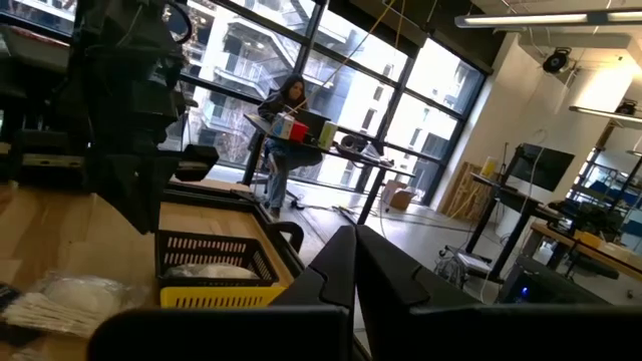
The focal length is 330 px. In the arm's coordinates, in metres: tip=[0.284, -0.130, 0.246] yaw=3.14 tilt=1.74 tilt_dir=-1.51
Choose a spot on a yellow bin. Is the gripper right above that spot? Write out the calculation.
Yellow bin: pixel (184, 297)
Going straight down, the gripper lands: below the image
Offset right in the image ≈ -0.107 m
Offset up in the image ≈ 0.220 m
Image right, in the arm's axes = (cos(yaw), sin(yaw)) = (cos(3.14), sin(3.14)) = (-1.000, 0.002)
Image up, in the arm's axes = (-sin(yaw), cos(yaw)) = (-0.002, -1.000)
Move = offset right × image right + offset up × image up = -0.107 × (-1.000, 0.002) + 0.220 × (-0.002, -1.000) = (0.107, -0.220) m
Target = tip + move = (0.284, -0.130) + (0.107, -0.220) = (0.391, -0.350) m
Distance to move = √(0.107² + (-0.220)²) = 0.245 m
Lined up (within 0.02 m)? 0.245 ≥ 0.02, so no
